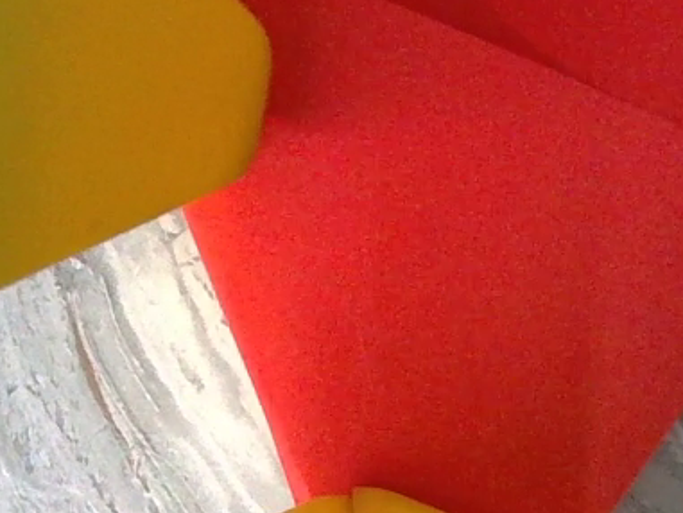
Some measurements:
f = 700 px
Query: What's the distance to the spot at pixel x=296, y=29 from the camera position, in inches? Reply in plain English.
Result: About 3.3 inches.
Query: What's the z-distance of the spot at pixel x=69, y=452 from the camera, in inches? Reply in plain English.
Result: It's roughly 5.0 inches from the lens.
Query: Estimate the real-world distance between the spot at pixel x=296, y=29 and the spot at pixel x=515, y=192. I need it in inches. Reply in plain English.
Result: Best guess: 1.3 inches.
